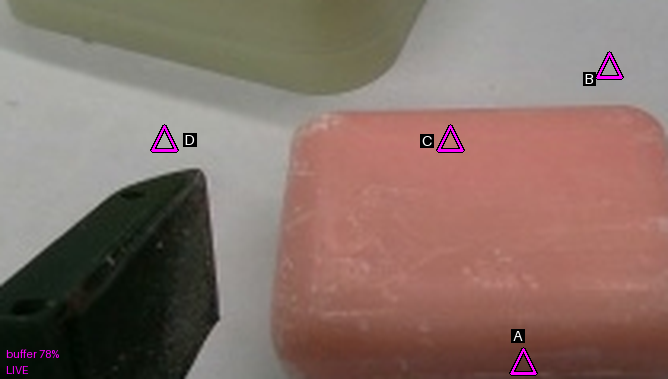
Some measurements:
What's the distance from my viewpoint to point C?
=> Approx. 13.2 centimeters.
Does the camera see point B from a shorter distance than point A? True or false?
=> False.
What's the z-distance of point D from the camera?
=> Approx. 18.2 centimeters.
